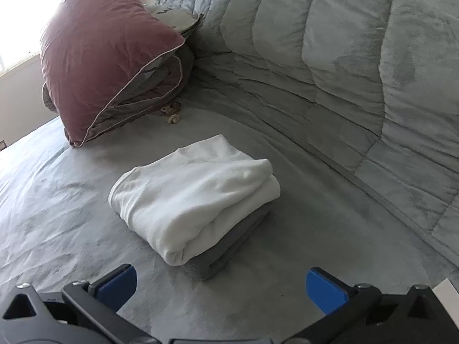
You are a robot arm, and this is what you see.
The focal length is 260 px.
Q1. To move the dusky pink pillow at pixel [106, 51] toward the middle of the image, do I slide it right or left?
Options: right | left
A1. right

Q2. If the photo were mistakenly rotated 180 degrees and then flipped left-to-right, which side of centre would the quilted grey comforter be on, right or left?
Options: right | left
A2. right

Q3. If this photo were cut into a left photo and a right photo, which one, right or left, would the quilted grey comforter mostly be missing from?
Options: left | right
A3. left

